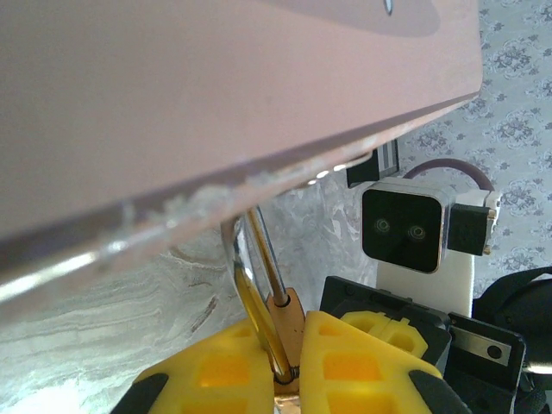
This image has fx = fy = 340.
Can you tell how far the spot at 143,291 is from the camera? Approximately 5.6 inches.
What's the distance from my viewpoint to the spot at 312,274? 12.3 inches.
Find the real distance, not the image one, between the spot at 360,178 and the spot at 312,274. Looks like 6.5 inches.
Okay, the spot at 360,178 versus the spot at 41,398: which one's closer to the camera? The nearer one is the spot at 41,398.
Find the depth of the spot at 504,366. Estimated at 6.1 inches.
